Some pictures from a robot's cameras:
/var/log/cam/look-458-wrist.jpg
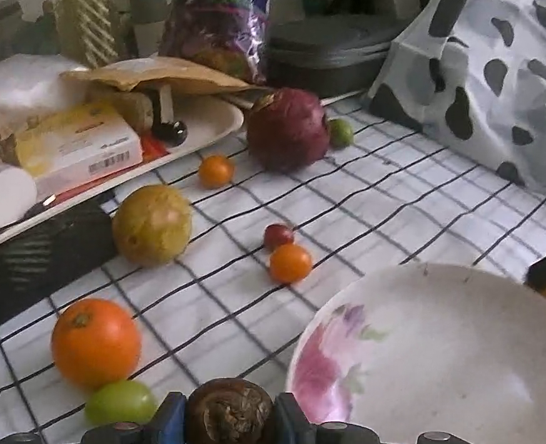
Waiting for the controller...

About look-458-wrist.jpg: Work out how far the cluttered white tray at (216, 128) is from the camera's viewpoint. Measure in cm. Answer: 47.7 cm
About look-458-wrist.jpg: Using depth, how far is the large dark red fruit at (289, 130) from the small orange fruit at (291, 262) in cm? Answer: 13.2 cm
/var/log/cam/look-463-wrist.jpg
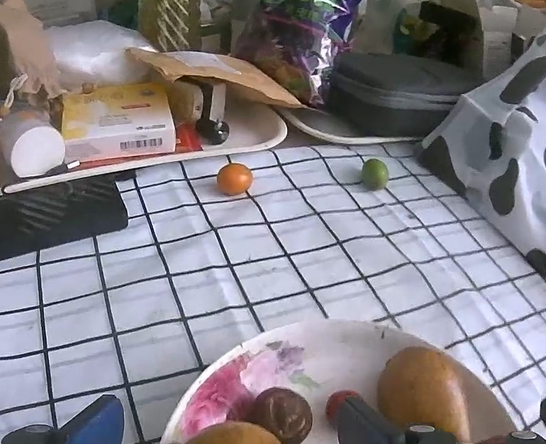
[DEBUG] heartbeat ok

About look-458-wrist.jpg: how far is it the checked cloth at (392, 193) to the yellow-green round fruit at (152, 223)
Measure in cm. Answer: 21.2 cm
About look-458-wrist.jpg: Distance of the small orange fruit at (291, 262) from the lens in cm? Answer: 30.6 cm
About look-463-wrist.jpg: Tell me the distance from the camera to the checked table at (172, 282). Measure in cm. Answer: 31.7 cm
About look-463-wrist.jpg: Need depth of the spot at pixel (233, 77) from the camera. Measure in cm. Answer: 42.3 cm
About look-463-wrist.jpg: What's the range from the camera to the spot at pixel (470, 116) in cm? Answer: 47.3 cm
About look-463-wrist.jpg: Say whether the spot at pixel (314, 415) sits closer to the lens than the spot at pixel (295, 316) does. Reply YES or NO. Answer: YES
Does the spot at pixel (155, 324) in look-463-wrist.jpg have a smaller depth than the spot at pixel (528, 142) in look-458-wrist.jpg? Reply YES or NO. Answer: YES
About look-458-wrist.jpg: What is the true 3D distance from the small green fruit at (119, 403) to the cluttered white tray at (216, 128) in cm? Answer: 32.5 cm
